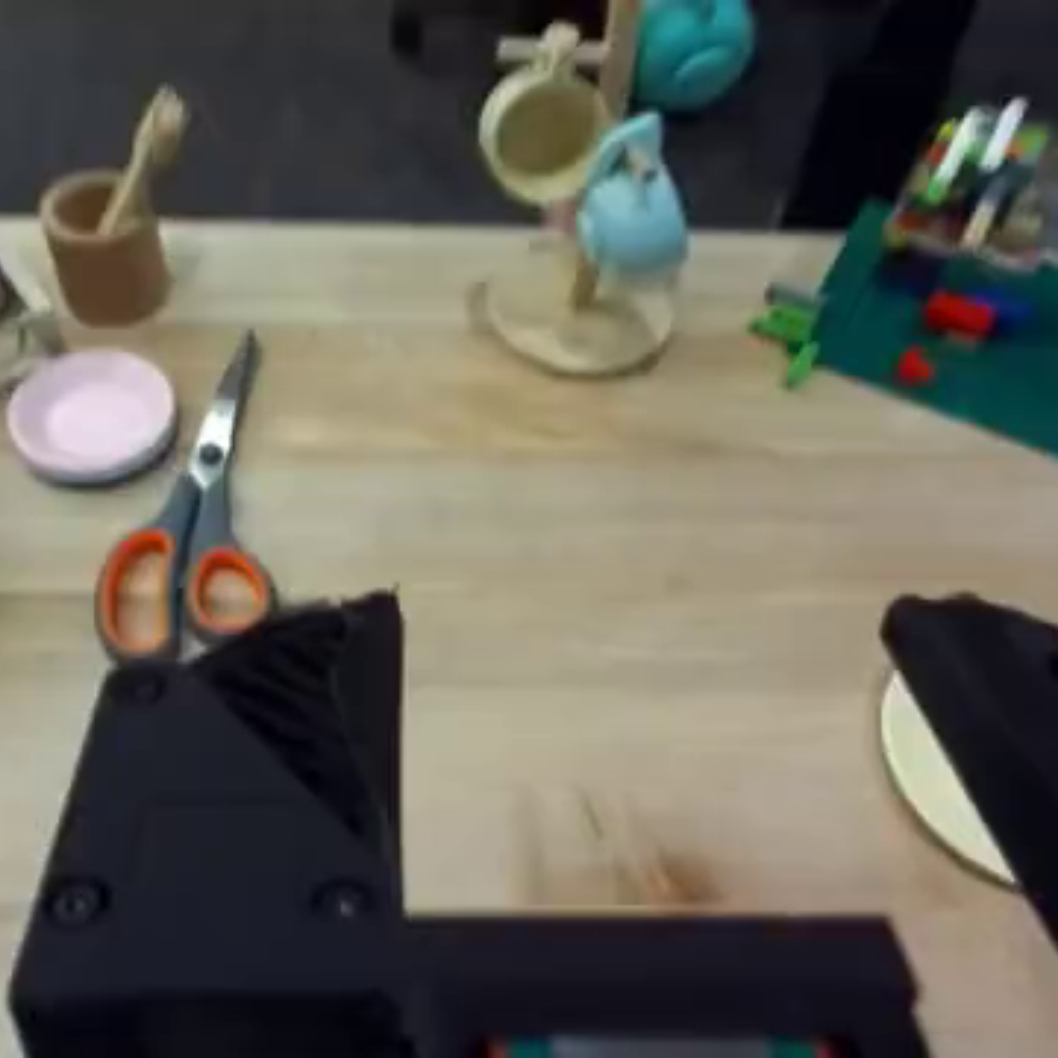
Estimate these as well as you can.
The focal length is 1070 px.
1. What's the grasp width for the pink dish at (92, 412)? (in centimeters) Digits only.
8.1
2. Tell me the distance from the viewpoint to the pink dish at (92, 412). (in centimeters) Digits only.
53.0
